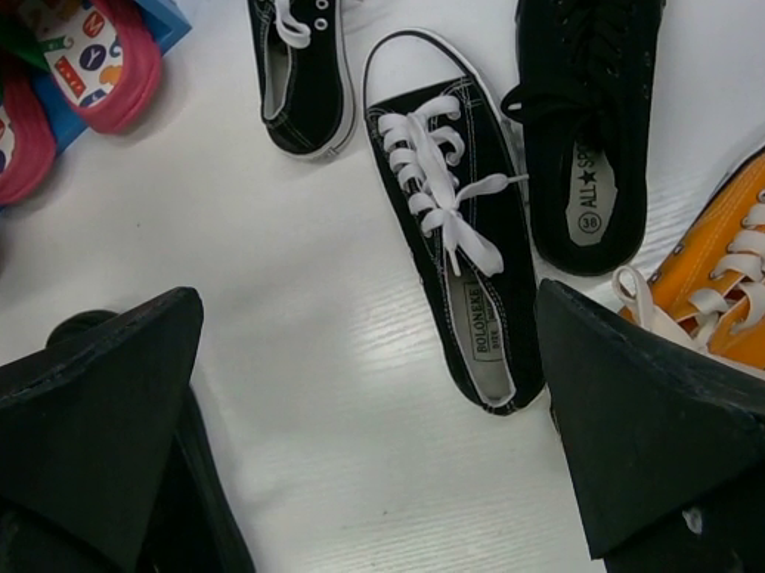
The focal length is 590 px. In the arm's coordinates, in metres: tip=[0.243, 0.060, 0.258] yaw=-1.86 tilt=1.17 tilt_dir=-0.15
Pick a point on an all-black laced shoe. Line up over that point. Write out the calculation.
All-black laced shoe: pixel (591, 56)
Spot straight below the gripper: (487, 341)
Error right in the picture ≈ 0.068 m
Error up in the picture ≈ 0.143 m
Picture right, in the arm's axes = (cos(yaw), sin(yaw)) = (cos(-1.86), sin(-1.86)) = (-0.285, -0.958)
Picture up, in the arm's axes = (-sin(yaw), cos(yaw)) = (0.958, -0.285)
Move = error right × picture right + error up × picture up = 0.068 × (-0.285, -0.958) + 0.143 × (0.958, -0.285) = (0.118, -0.106) m
Target = tip + move = (0.243, 0.060) + (0.118, -0.106) = (0.361, -0.046) m
Distance to move = √(0.118² + (-0.106)²) = 0.159 m
Lined up to begin with (within 0.02 m)? 0.159 ≥ 0.02, so no
